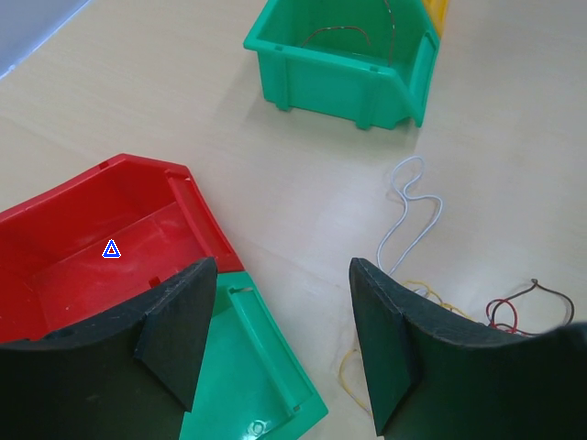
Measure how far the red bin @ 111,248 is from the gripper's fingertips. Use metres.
0.245m

